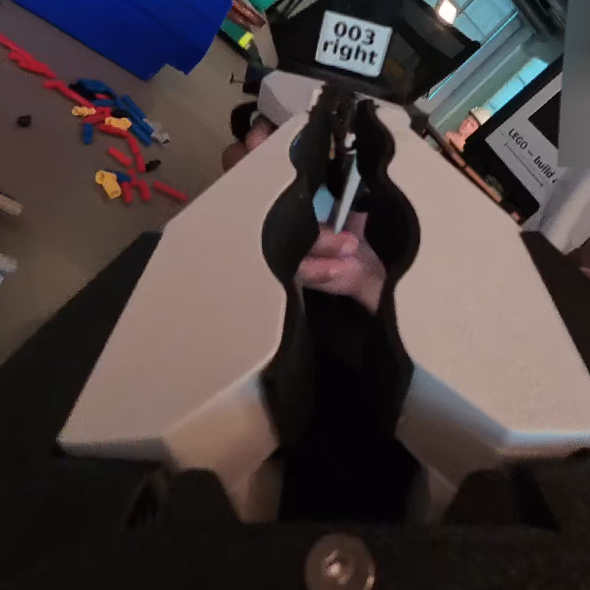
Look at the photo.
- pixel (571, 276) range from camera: 8.5 centimeters.
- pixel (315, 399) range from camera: 30.1 centimeters.
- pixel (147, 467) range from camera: 6.9 centimeters.
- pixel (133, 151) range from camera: 35.9 centimeters.
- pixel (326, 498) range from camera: 26.5 centimeters.
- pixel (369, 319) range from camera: 39.1 centimeters.
